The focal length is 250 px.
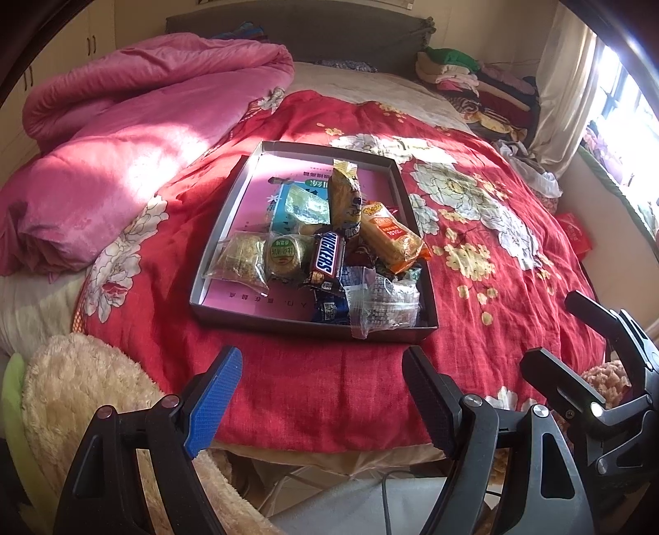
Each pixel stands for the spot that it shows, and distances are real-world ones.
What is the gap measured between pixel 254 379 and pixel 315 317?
7.7 cm

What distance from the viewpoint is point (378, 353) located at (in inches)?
8.94

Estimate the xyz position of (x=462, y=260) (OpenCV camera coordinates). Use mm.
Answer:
(182, -29, 299)

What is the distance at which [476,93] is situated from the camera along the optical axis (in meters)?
1.120

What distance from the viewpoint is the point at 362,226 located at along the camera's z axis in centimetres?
25.6

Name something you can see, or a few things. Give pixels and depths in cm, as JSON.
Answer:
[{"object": "tray", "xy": [288, 321], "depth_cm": 20.2}, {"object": "snacks", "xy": [329, 246], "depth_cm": 23.7}]

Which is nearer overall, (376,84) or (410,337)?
(410,337)

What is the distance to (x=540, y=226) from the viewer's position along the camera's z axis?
38.0 centimetres

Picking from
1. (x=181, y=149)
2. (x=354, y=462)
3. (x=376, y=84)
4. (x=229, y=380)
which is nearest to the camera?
(x=229, y=380)

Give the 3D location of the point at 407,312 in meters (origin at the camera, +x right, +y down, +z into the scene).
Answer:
(0.067, 0.024, 0.196)

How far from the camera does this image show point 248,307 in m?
0.232

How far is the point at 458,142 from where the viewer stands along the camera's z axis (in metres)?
0.585

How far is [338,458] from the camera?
220mm

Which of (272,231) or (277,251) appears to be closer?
(277,251)

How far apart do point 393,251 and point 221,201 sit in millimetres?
234

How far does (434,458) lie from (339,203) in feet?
1.047

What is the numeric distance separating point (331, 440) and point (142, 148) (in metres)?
0.436

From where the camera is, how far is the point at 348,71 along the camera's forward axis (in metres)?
1.202
